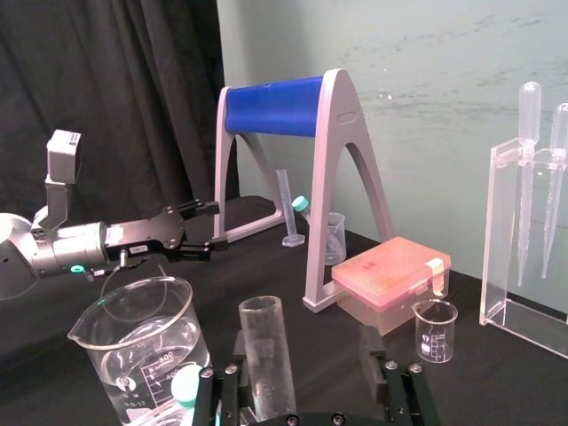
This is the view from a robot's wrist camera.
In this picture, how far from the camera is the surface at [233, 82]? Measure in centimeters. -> I'd say 141.5 cm.
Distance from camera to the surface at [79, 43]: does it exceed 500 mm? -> Yes.
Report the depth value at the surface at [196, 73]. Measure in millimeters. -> 938 mm.
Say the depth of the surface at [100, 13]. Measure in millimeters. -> 1003 mm or so.
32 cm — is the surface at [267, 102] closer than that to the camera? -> No.
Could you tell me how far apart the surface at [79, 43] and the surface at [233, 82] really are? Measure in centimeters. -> That's roughly 55.4 cm.
